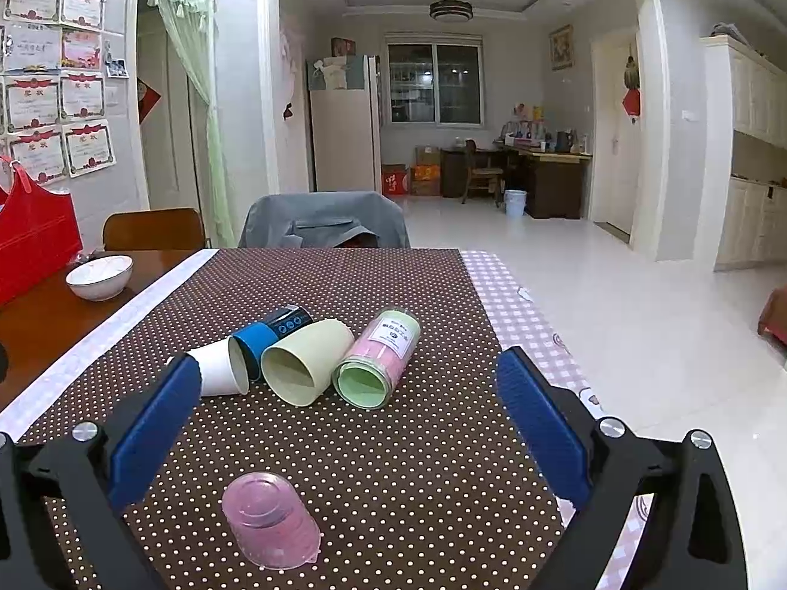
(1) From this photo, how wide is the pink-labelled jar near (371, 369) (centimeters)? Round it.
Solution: 6 cm
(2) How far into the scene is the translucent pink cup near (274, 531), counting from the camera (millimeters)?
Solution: 194 mm
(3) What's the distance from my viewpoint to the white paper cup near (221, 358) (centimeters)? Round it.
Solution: 38 cm
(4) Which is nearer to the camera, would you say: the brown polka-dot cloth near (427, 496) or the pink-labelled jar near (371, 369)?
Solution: the brown polka-dot cloth
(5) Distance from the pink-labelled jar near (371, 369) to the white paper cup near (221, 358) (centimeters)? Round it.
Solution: 17 cm
